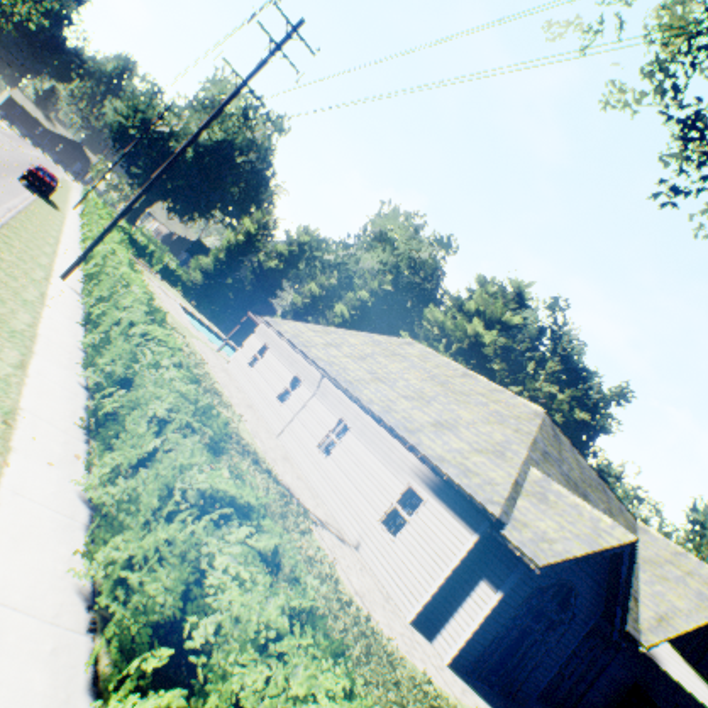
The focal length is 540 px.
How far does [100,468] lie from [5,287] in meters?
7.45

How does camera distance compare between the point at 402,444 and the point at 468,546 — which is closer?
the point at 468,546

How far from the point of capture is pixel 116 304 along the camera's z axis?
1346 centimetres

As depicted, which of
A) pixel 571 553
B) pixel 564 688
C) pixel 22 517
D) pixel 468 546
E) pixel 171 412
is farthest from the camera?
pixel 564 688

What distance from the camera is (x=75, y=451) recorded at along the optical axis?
26.3 ft

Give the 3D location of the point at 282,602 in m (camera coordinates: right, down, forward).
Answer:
(-0.56, 1.93, 4.27)

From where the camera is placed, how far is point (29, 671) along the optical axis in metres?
4.29

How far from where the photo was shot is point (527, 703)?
598 inches

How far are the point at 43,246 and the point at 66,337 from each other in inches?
382

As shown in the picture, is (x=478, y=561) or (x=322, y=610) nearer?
(x=322, y=610)

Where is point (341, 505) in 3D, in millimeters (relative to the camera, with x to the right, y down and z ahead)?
(-423, 4942, 17885)

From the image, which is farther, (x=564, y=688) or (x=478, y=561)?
(x=564, y=688)

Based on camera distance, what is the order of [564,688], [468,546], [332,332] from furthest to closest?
[332,332] → [564,688] → [468,546]

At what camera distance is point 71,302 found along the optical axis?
1590 cm

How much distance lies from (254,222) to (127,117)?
24791mm

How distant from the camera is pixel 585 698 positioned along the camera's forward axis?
62.1 feet

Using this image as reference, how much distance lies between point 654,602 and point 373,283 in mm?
44420

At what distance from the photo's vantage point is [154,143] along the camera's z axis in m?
61.5

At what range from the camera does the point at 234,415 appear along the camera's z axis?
20.2m

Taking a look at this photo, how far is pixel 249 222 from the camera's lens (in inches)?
2058

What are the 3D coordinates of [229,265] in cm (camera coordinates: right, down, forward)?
(-1223, -879, 5296)

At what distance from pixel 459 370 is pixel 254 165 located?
5407cm

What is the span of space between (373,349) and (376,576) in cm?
1342
